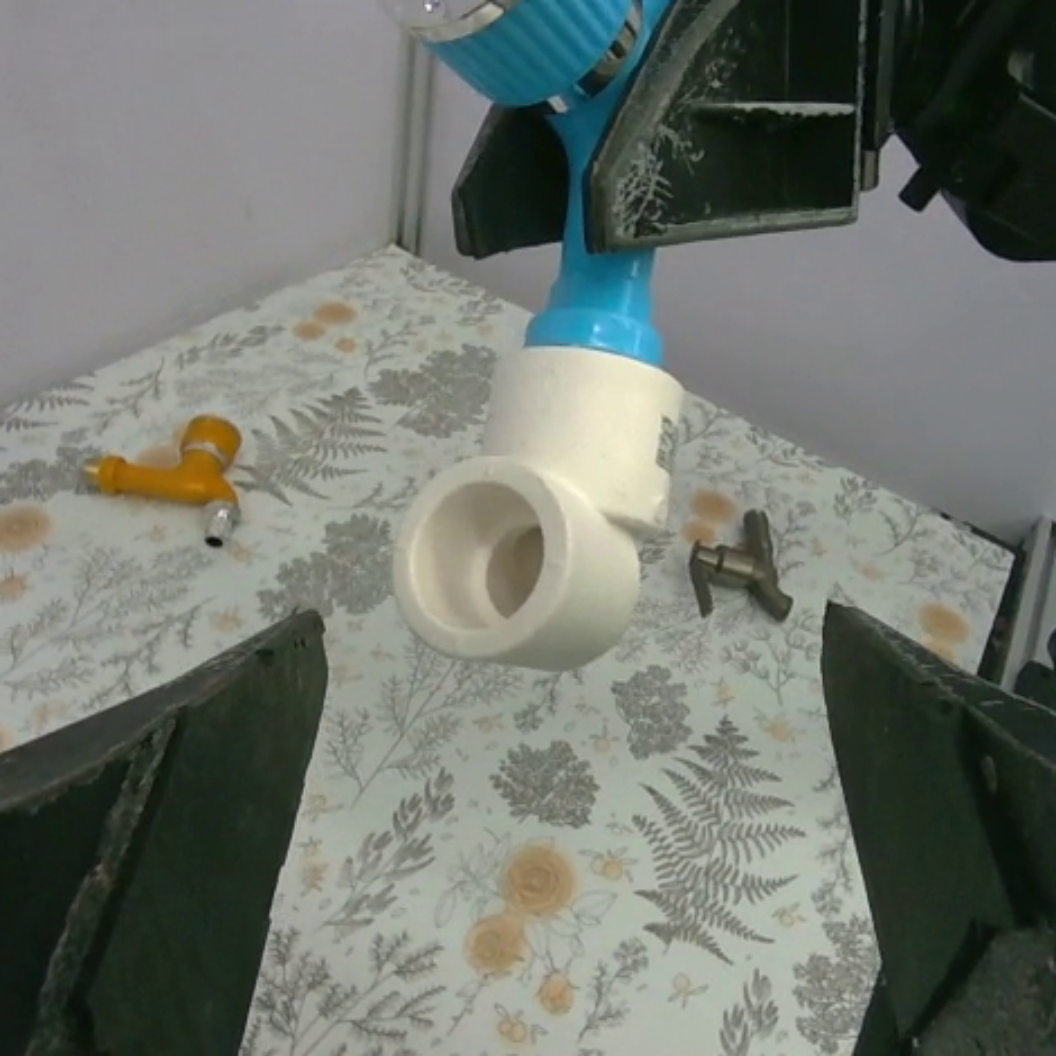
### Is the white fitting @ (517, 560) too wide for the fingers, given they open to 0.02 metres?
yes

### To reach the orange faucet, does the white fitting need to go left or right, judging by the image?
left

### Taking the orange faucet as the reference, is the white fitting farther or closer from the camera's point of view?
closer

